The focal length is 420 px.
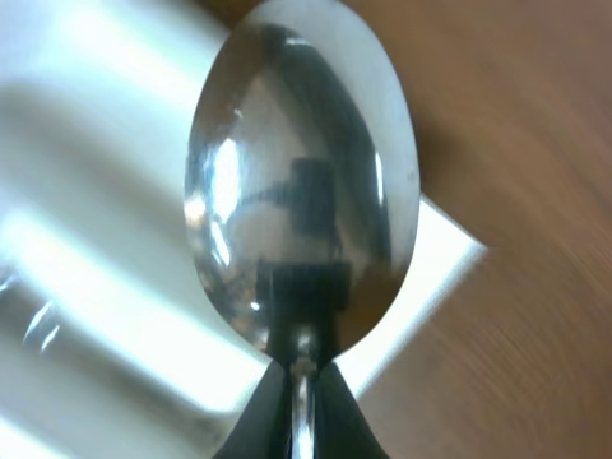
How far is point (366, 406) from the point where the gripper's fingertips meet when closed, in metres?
0.197

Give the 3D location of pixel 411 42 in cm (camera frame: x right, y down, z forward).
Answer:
(6.2, -11.0, 24.3)

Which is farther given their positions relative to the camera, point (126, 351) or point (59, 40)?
point (126, 351)

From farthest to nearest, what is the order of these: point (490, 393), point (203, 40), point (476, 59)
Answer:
point (490, 393)
point (476, 59)
point (203, 40)

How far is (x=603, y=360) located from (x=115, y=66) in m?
0.357

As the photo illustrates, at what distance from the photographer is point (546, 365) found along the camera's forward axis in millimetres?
273

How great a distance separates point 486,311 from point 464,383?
0.163ft

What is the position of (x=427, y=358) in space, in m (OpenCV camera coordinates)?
(0.078, 0.084, 0.268)

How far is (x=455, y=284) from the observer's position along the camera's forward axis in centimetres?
26.3

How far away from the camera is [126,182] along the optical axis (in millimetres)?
241

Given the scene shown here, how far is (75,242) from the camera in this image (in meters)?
0.244

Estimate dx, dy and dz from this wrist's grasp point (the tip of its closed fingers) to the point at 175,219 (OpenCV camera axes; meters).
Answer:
(-0.077, -0.040, 0.150)

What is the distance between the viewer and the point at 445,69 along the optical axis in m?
0.246

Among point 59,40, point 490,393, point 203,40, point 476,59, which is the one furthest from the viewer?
point 490,393

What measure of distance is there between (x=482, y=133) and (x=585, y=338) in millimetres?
153

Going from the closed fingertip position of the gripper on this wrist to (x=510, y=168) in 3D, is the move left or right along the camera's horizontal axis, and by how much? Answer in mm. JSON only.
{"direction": "right", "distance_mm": 127}

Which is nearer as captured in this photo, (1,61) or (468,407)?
(1,61)

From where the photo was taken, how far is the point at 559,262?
0.869 ft

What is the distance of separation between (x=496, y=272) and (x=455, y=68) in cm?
12.8

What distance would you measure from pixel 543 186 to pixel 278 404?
24.9 cm

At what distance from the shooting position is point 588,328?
27.1 centimetres

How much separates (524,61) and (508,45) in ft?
0.047

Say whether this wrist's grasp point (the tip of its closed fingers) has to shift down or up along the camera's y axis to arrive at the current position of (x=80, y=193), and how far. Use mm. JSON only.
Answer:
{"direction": "up", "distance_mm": 56}

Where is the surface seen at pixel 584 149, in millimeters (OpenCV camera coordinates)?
(173, -49, 257)

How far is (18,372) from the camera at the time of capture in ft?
0.825

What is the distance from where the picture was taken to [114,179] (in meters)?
0.240

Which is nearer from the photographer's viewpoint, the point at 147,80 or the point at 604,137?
the point at 147,80
